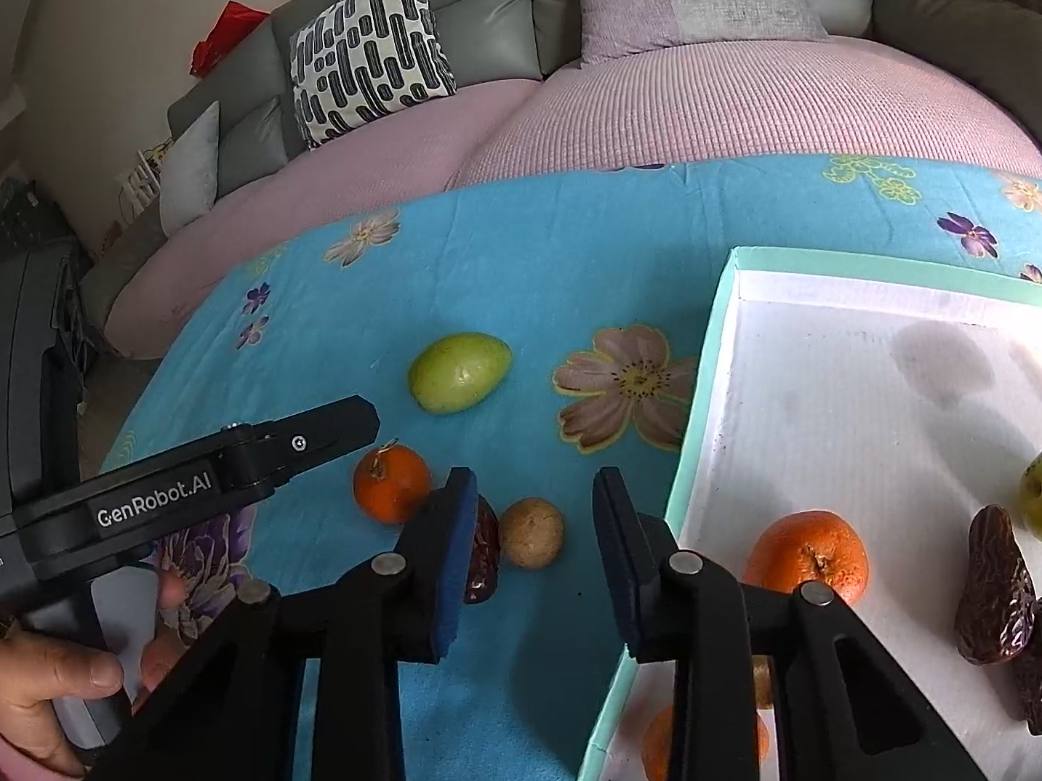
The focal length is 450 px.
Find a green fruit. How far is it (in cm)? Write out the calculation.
Location: (459, 372)
Opposite edges: (420, 408), (493, 335)
Span in the image = sqrt((493 - 420)^2 + (408 - 335)^2) = 103 px
True span: about 5.0 cm
Depth = focal length * true span / span in the image = 450 * 5.0 / 103 = 21.8 cm
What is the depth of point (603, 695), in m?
0.117
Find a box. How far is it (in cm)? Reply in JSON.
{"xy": [707, 375], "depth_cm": 15.2}
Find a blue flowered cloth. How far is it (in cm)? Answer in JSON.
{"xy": [532, 274], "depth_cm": 27.1}
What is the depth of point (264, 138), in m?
1.025
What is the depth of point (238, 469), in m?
0.093
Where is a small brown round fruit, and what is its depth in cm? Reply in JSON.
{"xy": [530, 533], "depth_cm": 14.8}
